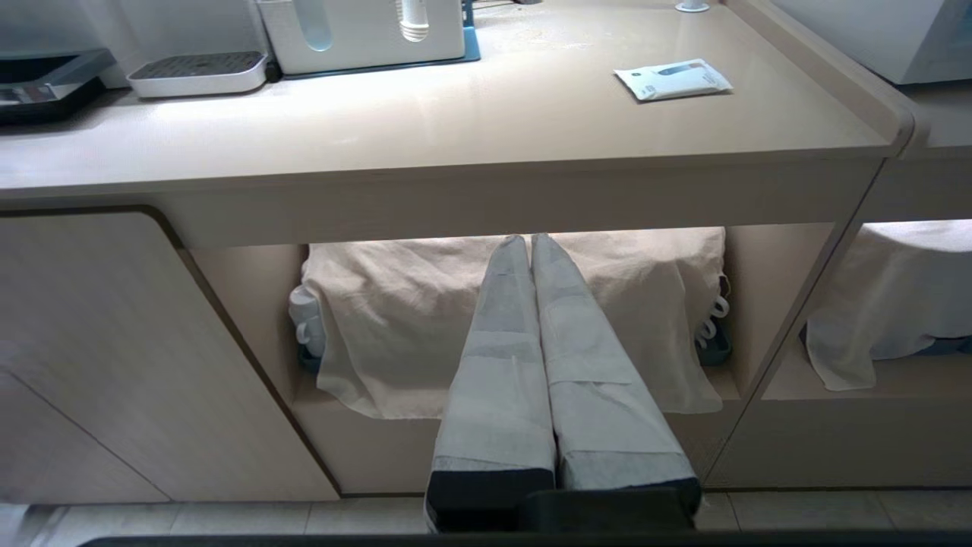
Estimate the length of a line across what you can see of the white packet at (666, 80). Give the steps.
Physical span ~ 12.3 cm
Opposite edges: (628, 86), (720, 73)
Span in the image = sqrt((720 - 628)**2 + (86 - 73)**2) = 93 px
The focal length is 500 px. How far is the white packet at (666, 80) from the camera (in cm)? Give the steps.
Distance = focal length * physical span / span in the image = 500 * 12.3 / 93 = 66.1 cm
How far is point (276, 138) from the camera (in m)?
0.607
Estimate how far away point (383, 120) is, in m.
0.620
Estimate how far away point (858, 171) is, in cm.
53.0
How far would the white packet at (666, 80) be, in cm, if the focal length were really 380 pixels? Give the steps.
Distance = focal length * physical span / span in the image = 380 * 12.3 / 93 = 50.3 cm
